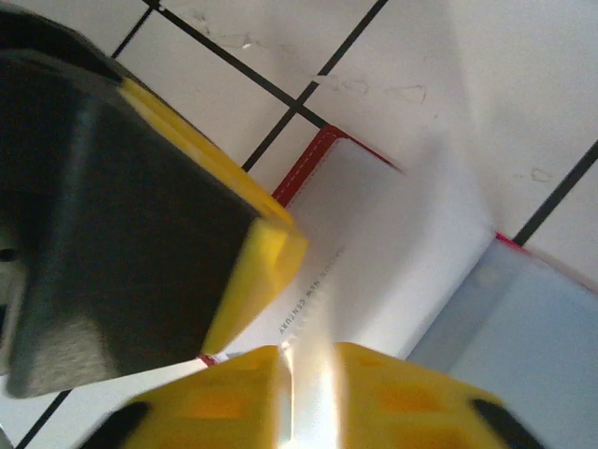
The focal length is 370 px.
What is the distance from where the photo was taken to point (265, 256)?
7.6 cm

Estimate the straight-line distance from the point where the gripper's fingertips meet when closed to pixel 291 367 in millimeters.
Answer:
39

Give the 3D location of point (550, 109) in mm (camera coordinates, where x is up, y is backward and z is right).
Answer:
(42, -130, 90)

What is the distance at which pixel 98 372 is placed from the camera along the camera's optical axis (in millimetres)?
71

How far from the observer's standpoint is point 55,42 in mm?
74

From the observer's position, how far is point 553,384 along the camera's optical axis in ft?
0.354

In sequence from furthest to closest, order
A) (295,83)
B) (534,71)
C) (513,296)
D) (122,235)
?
(295,83), (534,71), (513,296), (122,235)

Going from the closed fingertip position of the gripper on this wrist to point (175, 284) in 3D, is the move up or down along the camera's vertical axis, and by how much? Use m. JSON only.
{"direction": "up", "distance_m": 0.024}

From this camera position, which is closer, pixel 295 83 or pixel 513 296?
pixel 513 296

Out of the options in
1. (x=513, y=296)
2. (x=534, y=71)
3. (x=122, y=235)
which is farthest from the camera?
(x=534, y=71)

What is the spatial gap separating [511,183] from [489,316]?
0.048 meters

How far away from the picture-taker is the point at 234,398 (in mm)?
68

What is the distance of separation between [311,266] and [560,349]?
8.0 centimetres

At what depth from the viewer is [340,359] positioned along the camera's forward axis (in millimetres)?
80

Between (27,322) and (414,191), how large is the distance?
11.2 centimetres

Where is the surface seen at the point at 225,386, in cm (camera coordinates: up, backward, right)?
(-3.0, -7.1, -1.4)

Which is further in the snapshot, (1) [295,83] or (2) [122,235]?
(1) [295,83]

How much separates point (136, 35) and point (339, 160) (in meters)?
0.129

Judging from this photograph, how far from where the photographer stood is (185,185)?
0.203ft

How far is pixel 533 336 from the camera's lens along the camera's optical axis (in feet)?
0.363

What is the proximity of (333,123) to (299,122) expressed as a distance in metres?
0.014

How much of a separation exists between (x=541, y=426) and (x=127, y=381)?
0.152 meters

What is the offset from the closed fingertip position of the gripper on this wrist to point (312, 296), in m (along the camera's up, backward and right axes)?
(0.010, -0.038, 0.003)

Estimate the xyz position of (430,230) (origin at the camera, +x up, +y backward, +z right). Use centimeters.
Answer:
(-0.1, -12.3, 4.4)

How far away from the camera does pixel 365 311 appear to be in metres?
0.125

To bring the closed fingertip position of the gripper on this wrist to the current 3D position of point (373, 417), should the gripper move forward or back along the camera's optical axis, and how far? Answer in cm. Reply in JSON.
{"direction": "back", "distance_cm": 3.4}
